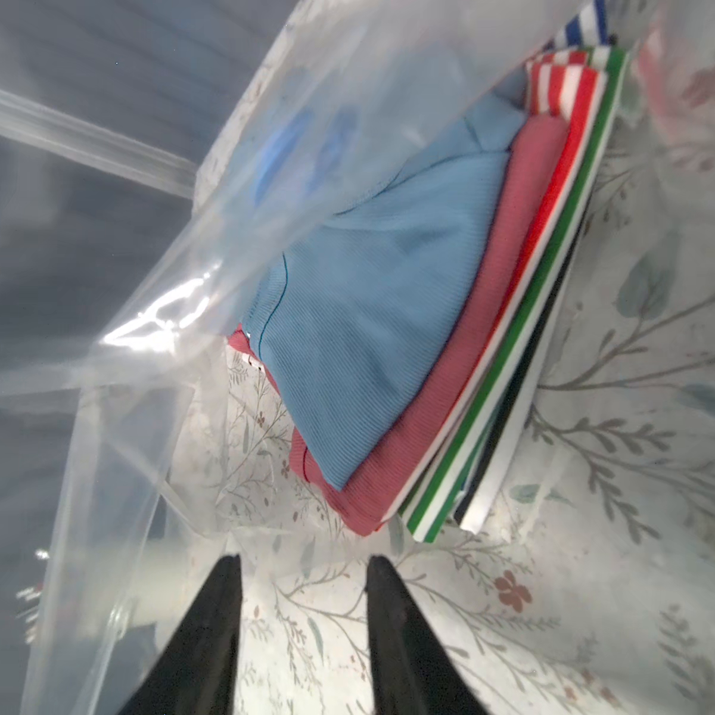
The arm's lateral step to align the jaws with the red-white-green striped cloth at [572, 90] is 87 millimetres to the right.
Seen from the hand camera, aiming at the red-white-green striped cloth at [572, 90] calls for a shift up.
From where the picture was taken, the red-white-green striped cloth at [572, 90] is about 133 millimetres away.
